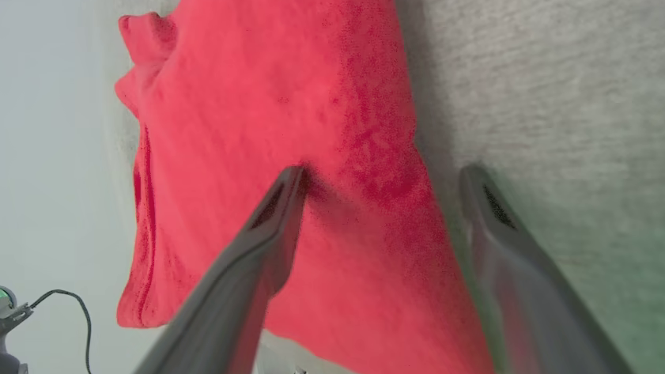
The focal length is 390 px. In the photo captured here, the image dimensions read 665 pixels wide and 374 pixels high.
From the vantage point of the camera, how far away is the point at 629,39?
6.2cm

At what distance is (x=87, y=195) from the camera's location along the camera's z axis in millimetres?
786

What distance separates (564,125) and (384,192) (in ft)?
0.15

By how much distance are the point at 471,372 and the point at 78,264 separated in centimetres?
85.2

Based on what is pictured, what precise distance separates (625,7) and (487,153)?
41 millimetres

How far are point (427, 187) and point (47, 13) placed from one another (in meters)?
0.96

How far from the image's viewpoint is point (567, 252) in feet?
0.27

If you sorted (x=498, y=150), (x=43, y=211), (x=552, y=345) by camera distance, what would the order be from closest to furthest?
1. (x=552, y=345)
2. (x=498, y=150)
3. (x=43, y=211)

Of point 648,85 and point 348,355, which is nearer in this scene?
point 648,85

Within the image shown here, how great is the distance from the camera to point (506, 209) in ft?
0.27

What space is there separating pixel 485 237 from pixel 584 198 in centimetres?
2.3

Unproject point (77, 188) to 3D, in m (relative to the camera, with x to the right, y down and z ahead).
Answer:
(-0.474, 0.001, 0.774)

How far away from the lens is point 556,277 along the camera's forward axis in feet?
0.23

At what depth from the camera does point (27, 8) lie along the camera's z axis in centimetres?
76.1

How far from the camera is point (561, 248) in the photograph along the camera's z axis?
84 millimetres

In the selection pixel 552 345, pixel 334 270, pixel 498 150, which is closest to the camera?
pixel 552 345

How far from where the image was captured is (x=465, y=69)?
8.9 centimetres

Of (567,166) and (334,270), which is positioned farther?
(334,270)

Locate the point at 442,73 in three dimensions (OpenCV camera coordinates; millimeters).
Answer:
(28, -29, 94)

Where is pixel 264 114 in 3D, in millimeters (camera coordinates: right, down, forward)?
(-23, -25, 133)

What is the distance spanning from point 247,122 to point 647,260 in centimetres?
12.5

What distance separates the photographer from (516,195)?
8.8cm

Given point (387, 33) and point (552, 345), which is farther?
point (387, 33)
